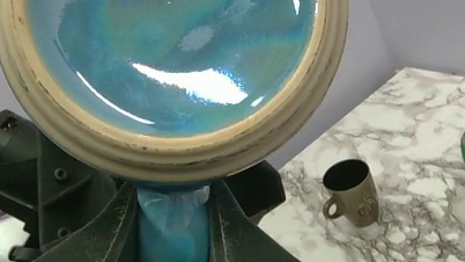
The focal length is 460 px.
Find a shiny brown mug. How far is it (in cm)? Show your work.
Pixel: (348, 181)
Endpoints: (351, 159), (351, 220)
Apparent size = 220 - 159 = 61 px
Actual size ≈ 8.8 cm
Distance from the camera = focal length * actual size / apparent size = 460 * 8.8 / 61 = 66.4 cm
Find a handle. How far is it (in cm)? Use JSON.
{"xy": [333, 201], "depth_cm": 63.4}
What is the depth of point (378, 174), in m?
0.73
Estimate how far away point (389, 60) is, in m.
0.97
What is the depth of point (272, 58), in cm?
9.8
